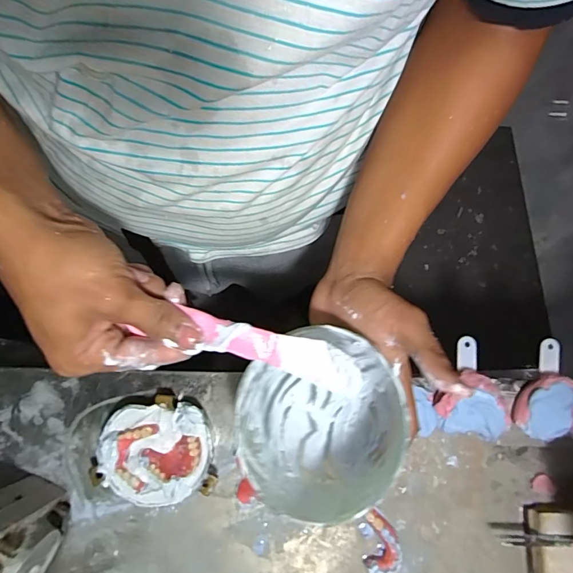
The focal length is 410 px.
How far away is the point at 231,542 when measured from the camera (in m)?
0.405

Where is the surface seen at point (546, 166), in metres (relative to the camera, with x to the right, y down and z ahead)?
(0.904, -0.416, 1.429)

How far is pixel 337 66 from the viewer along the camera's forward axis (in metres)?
0.265

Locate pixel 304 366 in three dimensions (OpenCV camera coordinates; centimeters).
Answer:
(1.2, 5.4, 27.9)

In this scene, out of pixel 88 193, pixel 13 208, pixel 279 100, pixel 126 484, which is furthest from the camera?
pixel 126 484

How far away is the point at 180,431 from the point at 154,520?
94 mm

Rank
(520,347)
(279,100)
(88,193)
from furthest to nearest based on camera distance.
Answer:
(520,347)
(88,193)
(279,100)

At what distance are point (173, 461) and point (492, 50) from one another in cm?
44.5

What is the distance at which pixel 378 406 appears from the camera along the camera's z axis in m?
0.348

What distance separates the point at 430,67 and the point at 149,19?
8.61 inches

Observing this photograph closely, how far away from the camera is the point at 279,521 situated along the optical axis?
0.409 metres

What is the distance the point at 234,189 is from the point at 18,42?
14.7cm

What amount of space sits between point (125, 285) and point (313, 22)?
0.175 meters

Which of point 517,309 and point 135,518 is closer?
point 135,518

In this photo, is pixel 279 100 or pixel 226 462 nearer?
pixel 279 100

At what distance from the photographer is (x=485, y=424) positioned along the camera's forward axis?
0.404 meters

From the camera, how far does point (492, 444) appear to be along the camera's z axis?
42.6 centimetres

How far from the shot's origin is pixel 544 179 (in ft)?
4.664

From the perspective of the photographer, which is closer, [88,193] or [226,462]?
[88,193]

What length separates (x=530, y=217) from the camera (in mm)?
1381

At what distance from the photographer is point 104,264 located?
0.239 meters

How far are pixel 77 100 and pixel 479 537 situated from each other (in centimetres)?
50.5

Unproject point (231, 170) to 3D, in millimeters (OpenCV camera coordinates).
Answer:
(-38, -80, 284)
